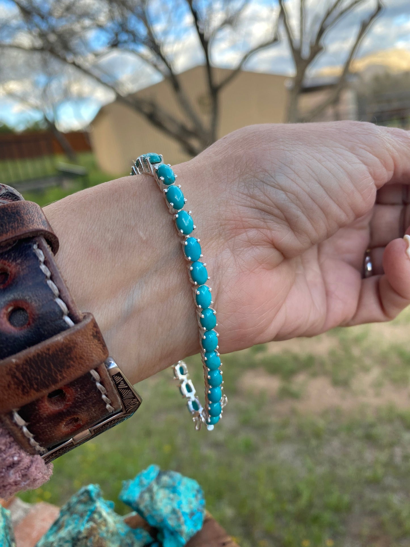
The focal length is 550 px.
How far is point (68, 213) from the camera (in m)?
0.159
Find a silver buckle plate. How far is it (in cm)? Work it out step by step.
Pixel: (108, 421)
Opposite edges: (48, 462), (131, 384)
Span in pixels = √((131 - 48)² + (462 - 384)²) = 114 px
True span ≈ 2.9 cm
Depth = focal length · true span / span in pixels = 550 · 2.9 / 114 = 14.0 cm
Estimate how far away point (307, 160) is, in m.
0.176
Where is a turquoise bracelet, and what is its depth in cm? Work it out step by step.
Pixel: (198, 297)
Opposite edges: (159, 155), (211, 428)
Span in pixels = √((211 - 159)² + (428 - 155)²) = 278 px
True span ≈ 7.9 cm
Depth = focal length · true span / span in pixels = 550 · 7.9 / 278 = 15.6 cm
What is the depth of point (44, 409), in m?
0.130
